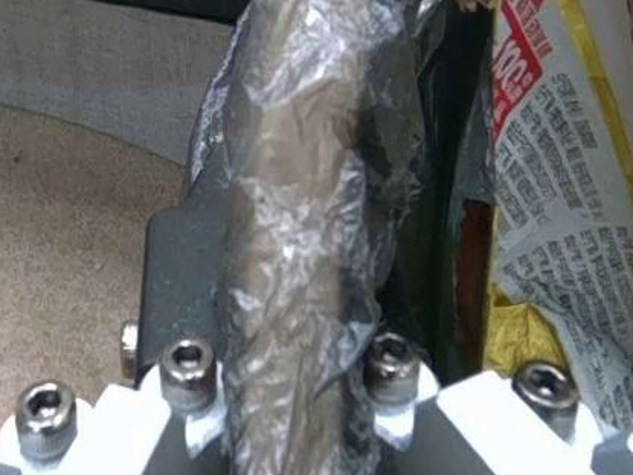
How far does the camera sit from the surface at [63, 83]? 0.578 meters
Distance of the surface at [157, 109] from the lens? 0.579 meters
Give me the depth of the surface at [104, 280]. 0.539 meters
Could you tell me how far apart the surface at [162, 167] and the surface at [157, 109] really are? 0.038 meters
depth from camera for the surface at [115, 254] 0.550 meters
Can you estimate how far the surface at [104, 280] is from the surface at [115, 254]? 0.019 meters
